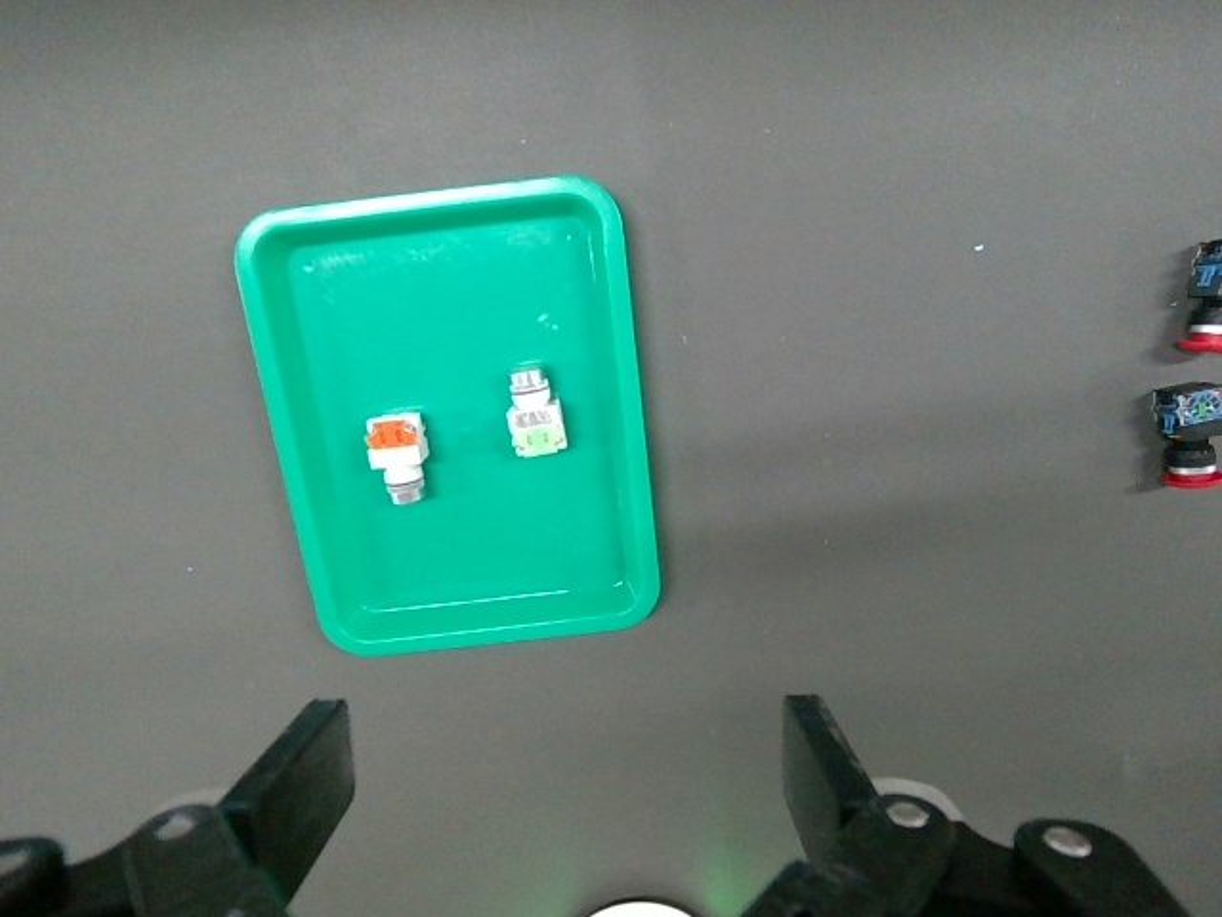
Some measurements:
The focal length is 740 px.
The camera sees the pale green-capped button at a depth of 524mm.
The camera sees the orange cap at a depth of 531mm.
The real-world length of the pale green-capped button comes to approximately 64mm.
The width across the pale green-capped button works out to 38mm.
